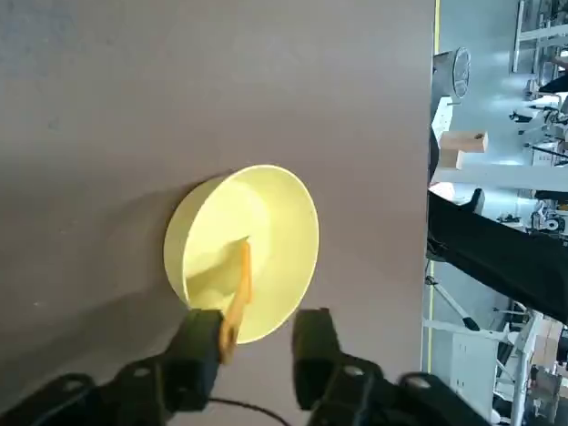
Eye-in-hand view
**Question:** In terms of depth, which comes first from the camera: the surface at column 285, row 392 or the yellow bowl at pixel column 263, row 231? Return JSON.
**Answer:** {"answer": "yellow bowl at pixel column 263, row 231"}

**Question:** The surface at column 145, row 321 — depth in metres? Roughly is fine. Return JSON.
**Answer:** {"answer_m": 0.23}

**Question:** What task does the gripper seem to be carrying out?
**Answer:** Moving an orange object at a bowl

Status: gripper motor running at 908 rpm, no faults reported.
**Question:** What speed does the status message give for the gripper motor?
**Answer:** The gripper motor is running at 908 rpm.

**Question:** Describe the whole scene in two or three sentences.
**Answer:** A yellow bowl sits on a plain grey-brown surface, with a slender orange object reaching over its rim near the dark fingers of a gripper. Along the right side, a cluttered room with a light floor appears turned sideways, and a person's dark-clothed limb is partly in view.

